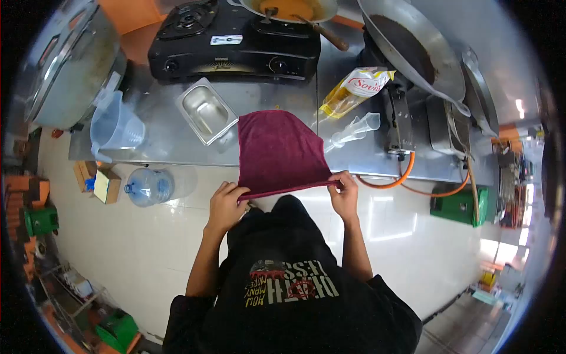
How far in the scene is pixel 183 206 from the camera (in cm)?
127.3

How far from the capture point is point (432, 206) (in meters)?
1.482

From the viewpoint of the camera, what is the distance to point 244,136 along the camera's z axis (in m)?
0.511

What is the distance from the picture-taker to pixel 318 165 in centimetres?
53.2

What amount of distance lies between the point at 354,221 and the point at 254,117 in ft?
1.314

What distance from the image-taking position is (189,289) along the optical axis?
32.4 cm

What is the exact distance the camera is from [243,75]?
0.504m

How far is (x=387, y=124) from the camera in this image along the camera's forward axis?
59.8 cm

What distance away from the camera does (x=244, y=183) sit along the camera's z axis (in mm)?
508

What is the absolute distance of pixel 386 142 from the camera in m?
0.604

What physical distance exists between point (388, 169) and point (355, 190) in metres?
0.282

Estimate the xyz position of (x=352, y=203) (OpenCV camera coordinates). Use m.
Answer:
(0.172, 0.066, 0.411)

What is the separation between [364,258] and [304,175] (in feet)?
0.942

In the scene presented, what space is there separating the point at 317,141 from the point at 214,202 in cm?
34.0

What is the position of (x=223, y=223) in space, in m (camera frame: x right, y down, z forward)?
(-0.125, 0.103, 0.372)

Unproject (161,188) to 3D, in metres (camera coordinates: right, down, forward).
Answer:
(-0.795, 0.080, 1.011)
